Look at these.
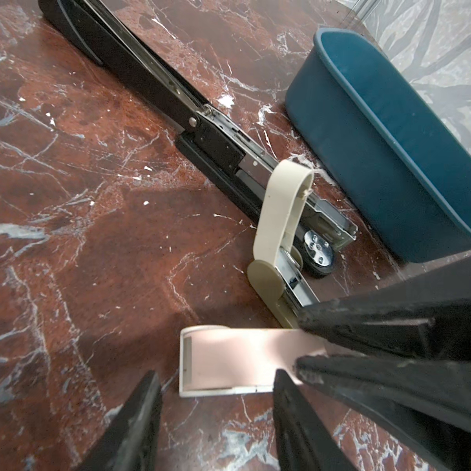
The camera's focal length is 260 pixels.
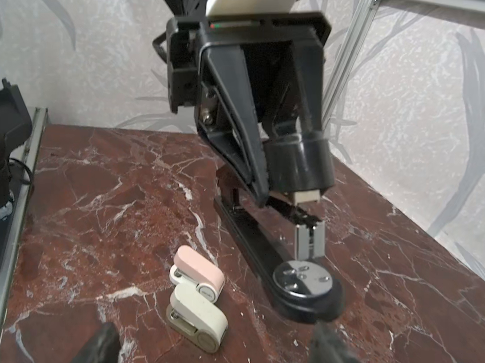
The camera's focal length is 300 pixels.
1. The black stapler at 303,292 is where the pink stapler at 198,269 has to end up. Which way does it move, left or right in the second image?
right
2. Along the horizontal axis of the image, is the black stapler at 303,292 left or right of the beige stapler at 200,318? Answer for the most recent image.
right
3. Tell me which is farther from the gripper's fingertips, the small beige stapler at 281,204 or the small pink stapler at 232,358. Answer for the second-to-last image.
the small beige stapler
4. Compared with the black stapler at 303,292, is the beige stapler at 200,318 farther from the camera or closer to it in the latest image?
farther
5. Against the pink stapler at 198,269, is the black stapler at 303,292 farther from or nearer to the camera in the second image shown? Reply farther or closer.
closer
